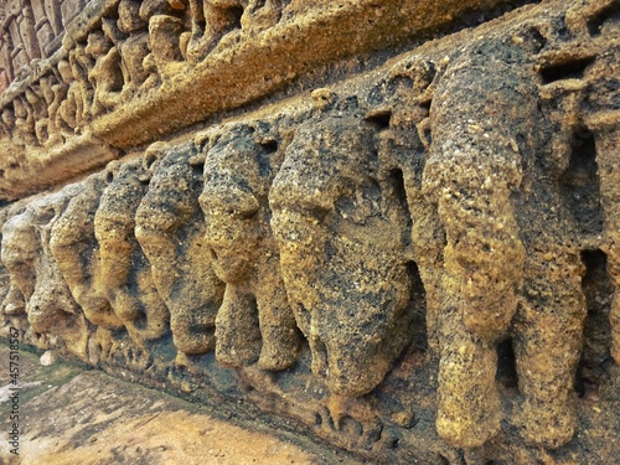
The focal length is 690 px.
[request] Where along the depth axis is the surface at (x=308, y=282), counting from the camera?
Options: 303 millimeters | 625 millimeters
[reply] 625 millimeters
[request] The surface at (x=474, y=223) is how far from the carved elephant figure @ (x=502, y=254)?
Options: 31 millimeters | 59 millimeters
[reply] 31 millimeters
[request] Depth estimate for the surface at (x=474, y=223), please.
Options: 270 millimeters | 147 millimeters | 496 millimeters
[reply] 496 millimeters
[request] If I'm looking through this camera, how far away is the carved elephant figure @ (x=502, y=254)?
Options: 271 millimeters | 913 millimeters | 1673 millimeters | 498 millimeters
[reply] 498 millimeters
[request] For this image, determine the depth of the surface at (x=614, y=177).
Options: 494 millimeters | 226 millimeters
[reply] 494 millimeters
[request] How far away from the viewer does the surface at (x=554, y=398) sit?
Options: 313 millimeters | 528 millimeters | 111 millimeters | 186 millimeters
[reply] 528 millimeters
